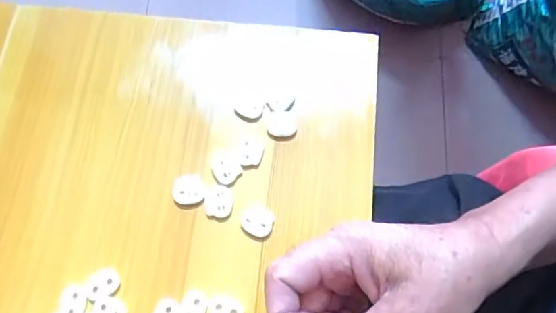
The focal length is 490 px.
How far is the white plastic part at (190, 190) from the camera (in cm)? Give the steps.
Edge pixels: (171, 190), (205, 190)
Actual size ≈ 2.4 cm
Apparent size = 205 - 171 = 34 px
Distance from the camera = focal length * actual size / apparent size = 490 * 2.4 / 34 = 34.6 cm
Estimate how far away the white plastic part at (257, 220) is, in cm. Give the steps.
Edge pixels: (240, 221), (274, 221)
Actual size ≈ 2.4 cm
Apparent size = 274 - 240 = 34 px
Distance from the camera = focal length * actual size / apparent size = 490 * 2.4 / 34 = 34.6 cm
